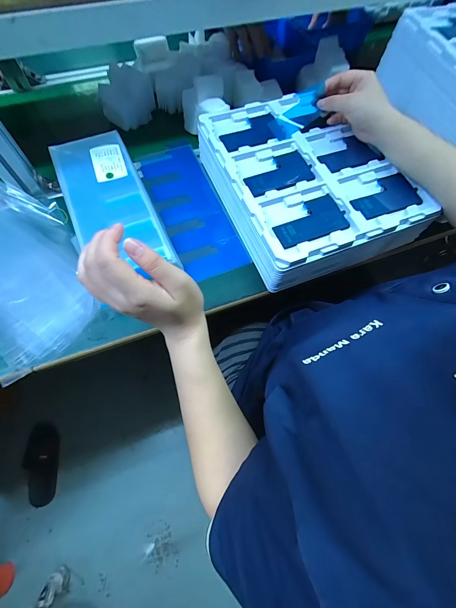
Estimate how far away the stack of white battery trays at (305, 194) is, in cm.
46.4
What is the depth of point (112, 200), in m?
0.43
